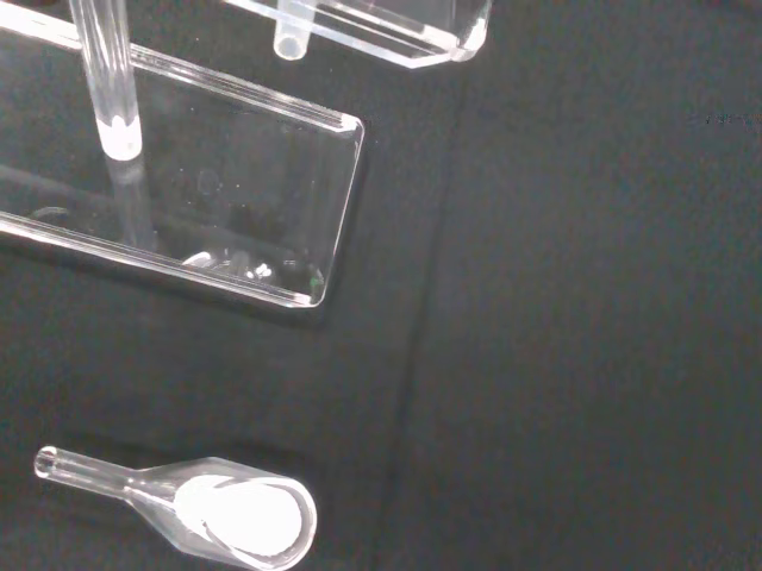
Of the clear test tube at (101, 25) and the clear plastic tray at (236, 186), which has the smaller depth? the clear test tube
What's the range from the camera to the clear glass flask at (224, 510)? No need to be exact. about 28 centimeters
